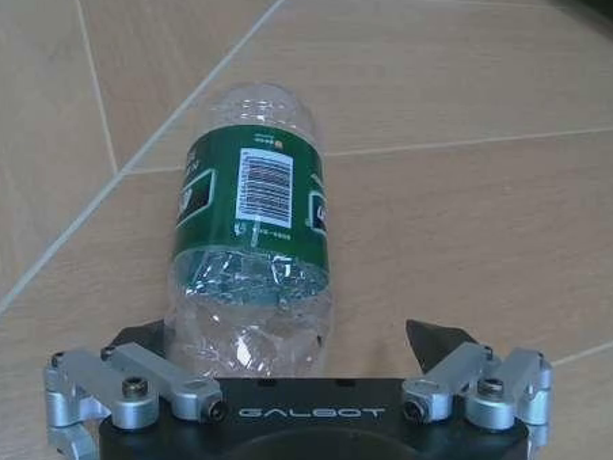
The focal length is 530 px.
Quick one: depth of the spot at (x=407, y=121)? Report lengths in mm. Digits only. 327
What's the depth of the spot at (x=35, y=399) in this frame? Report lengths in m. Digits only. 0.185
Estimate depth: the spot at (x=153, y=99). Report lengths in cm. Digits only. 26.5
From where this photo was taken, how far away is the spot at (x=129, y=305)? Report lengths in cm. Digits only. 21.2
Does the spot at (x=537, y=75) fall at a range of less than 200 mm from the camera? no
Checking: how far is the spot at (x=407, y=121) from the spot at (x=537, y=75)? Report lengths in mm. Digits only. 144
